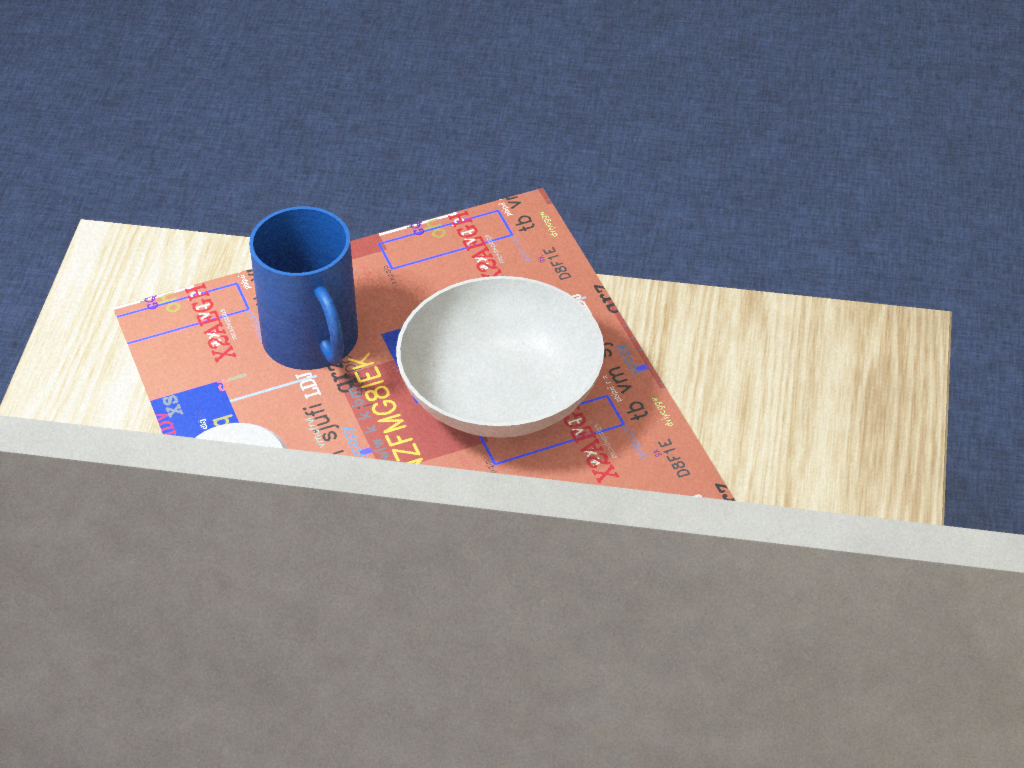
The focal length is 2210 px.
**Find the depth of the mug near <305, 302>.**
1.74 m.

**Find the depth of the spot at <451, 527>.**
0.94 m.

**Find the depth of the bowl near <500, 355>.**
1.79 m.

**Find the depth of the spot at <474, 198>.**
2.90 m.

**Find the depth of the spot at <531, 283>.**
1.79 m.

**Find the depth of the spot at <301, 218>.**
1.77 m.

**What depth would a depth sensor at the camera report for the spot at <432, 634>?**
1.00 m.

